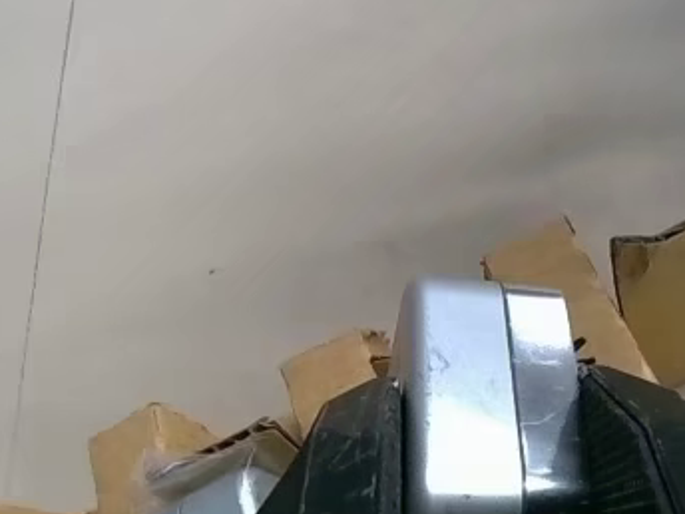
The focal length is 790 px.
1. Under 16 centimetres from the camera, the spot at pixel (427, 228)?
no
2. Is the spot at pixel (395, 98) or is the spot at pixel (70, 136) the farther one from the camera?
spot at pixel (70, 136)
3. camera to the spot at pixel (421, 80) longer than camera to the spot at pixel (628, 341)?
yes
4. Camera-wise, the spot at pixel (445, 46) or the spot at pixel (494, 441), which is closer?
spot at pixel (494, 441)
5. For the log: distance between the spot at pixel (628, 341) and the spot at pixel (421, 80), in cm? No need to be exact. Just the number.
13
